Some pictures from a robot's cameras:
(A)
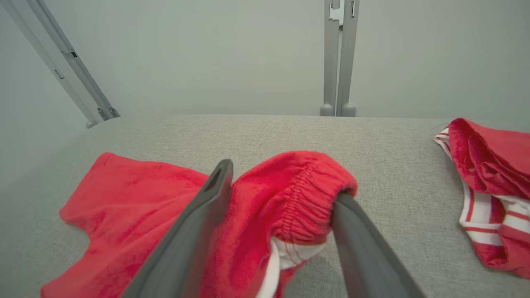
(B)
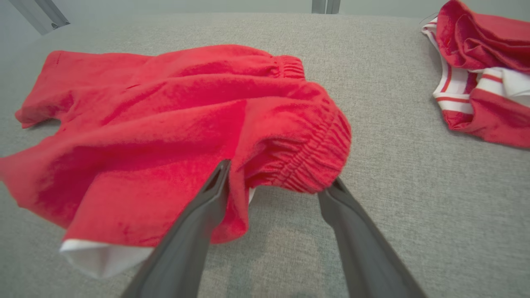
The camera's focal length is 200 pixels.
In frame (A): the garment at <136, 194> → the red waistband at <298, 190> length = 24 cm.
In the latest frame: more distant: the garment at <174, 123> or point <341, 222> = The garment at <174, 123>.
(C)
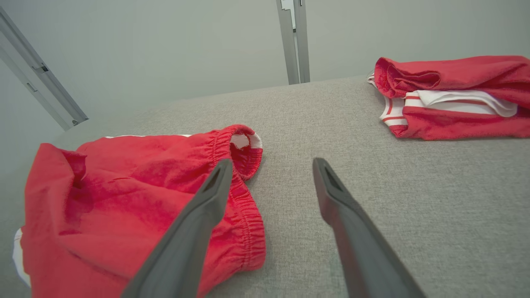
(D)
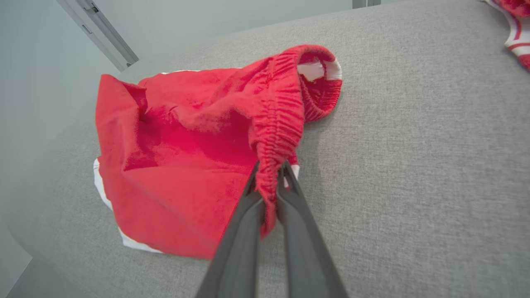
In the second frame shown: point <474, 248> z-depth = 12 cm.
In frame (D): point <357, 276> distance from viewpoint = 12 cm.
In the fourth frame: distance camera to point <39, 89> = 63 cm.
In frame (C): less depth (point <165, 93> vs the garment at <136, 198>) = The garment at <136, 198>.
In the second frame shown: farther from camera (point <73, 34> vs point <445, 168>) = Point <73, 34>.
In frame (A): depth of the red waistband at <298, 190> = 8 cm.
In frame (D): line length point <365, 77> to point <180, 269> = 24 cm.
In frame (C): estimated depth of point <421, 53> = 59 cm.
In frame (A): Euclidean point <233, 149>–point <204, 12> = 47 cm.
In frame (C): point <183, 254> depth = 6 cm.
